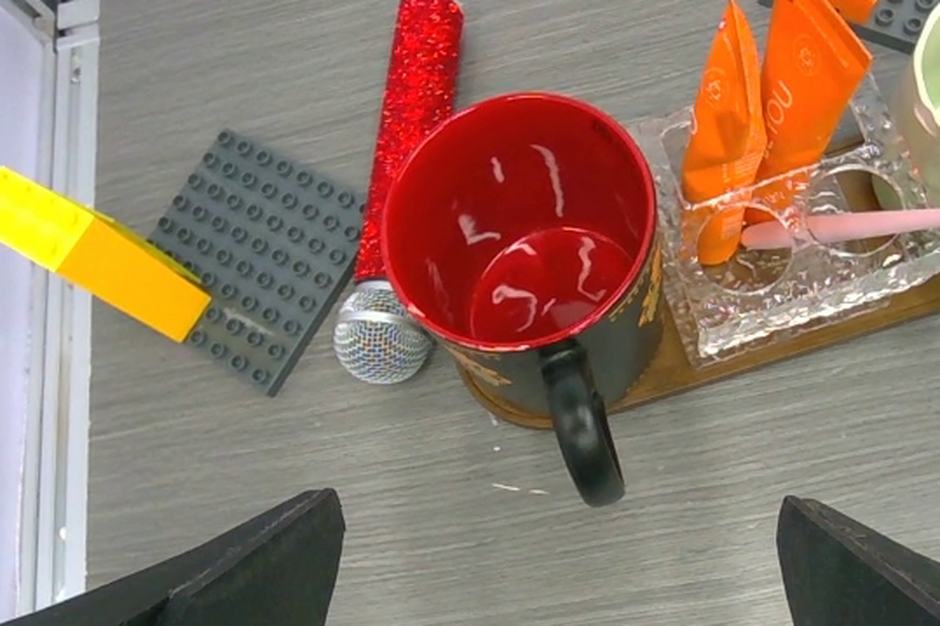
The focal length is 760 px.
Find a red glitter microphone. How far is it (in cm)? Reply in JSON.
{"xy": [417, 102], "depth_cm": 42.1}
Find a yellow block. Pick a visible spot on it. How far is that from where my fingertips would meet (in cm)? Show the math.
Where the fingertips would meet: pixel (554, 509), depth: about 14.9 cm
Yellow block: pixel (84, 255), depth: about 35.3 cm
Ahead = object depth - fingertip depth = 35.3 - 14.9 = 20.4 cm
Right of the fingertips: about -22.6 cm
Down from the fingertips: about -9.4 cm
Total distance = sqrt(ahead^2 + right^2 + down^2) = sqrt(20.4^2 + (-22.6)^2 + (-9.4)^2) = 31.9 cm
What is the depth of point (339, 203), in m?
0.44
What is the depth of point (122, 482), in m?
0.43
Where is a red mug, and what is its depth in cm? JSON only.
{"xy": [529, 224], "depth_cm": 36.8}
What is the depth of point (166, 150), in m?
0.48
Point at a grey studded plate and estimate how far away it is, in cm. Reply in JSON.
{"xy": [258, 258], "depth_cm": 44.1}
